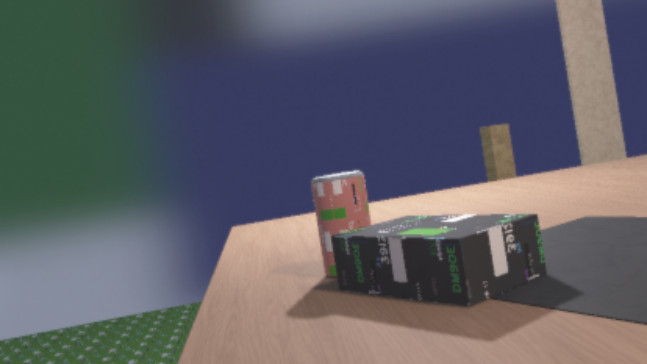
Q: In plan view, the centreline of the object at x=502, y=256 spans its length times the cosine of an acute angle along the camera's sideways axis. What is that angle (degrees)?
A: 55°
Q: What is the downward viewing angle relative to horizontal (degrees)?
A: 3°
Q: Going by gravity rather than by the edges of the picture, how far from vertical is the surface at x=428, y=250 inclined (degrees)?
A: 0°
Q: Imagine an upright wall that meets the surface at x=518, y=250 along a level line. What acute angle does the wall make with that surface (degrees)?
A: 0°
